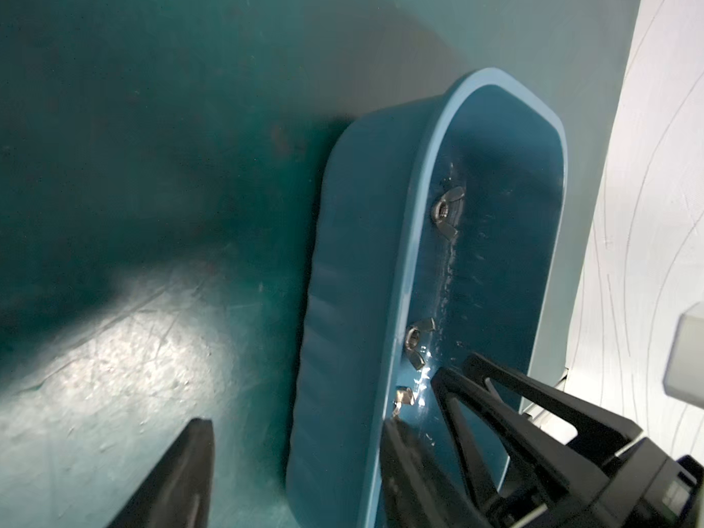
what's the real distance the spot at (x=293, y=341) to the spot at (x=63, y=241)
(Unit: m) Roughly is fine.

0.11 m.

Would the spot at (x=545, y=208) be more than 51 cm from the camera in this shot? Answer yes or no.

No.

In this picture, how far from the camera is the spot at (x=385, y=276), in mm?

127 mm.

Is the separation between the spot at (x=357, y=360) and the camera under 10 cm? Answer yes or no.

No.

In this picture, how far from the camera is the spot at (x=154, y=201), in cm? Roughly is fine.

11 cm.

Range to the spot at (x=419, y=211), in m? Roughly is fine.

0.12 m.

